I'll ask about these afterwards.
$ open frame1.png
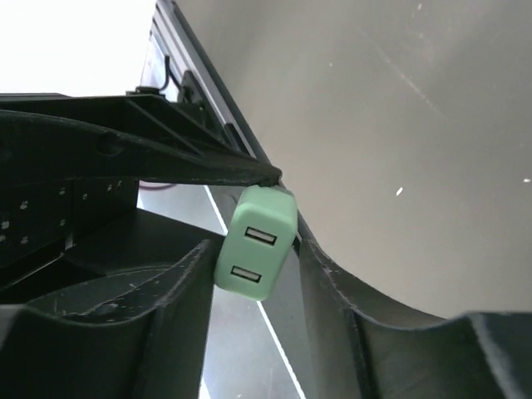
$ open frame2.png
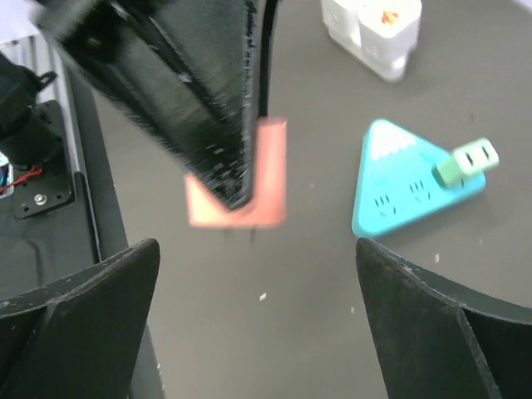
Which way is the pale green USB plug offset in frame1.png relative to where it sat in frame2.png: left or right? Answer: Left
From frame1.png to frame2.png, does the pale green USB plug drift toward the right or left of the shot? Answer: Right
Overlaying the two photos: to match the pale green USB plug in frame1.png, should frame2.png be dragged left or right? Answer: Left
